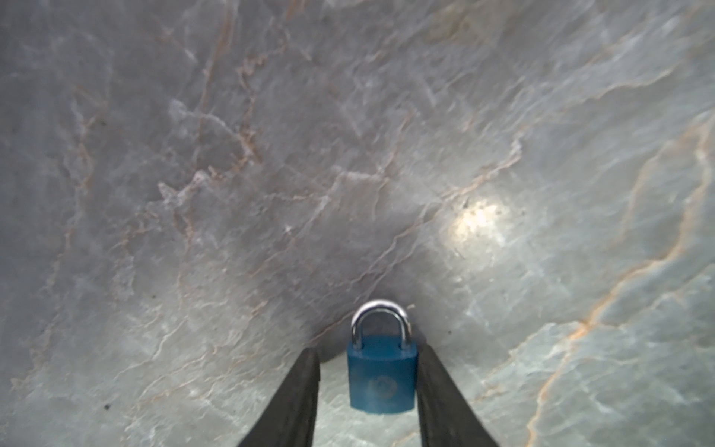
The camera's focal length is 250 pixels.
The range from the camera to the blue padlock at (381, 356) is 9 cm.
